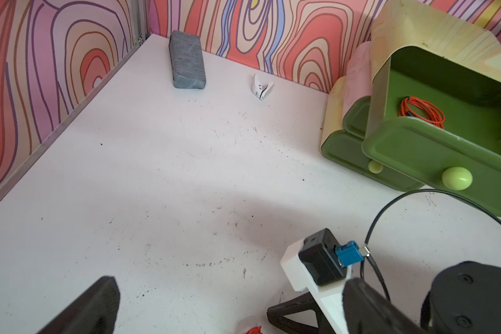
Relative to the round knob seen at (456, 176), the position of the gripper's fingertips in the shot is lower.
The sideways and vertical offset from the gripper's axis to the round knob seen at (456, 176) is 24 cm to the right and 3 cm down.
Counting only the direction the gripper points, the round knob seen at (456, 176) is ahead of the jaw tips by 14 cm.
